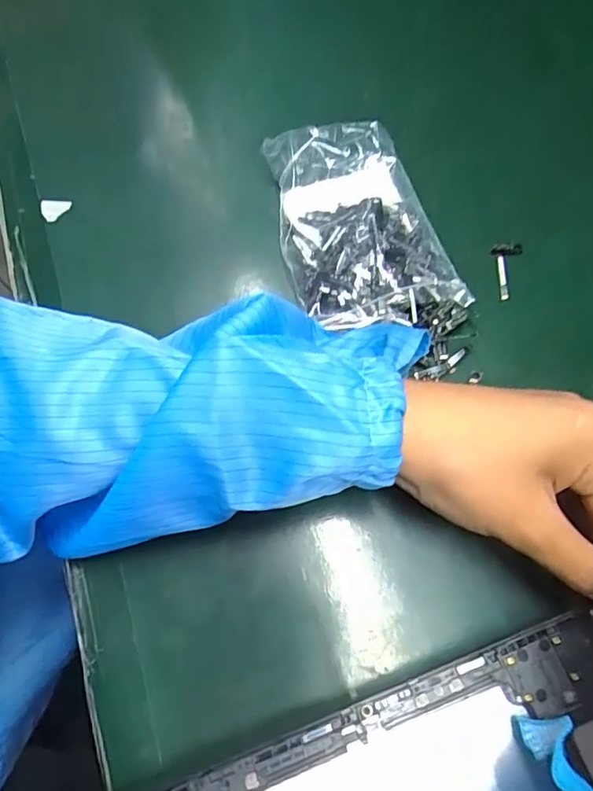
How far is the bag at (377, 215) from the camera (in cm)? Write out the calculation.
Edge pixels: (337, 123), (446, 334)
Real size ≈ 13.8 cm
Size in the image = √((446 − 337)² + (334 − 123)²) = 237 px
Focal length ≈ 560 px
Distance from the camera = focal length × real size ÷ size in the image = 560 × 13.8 ÷ 237 = 32.6 cm
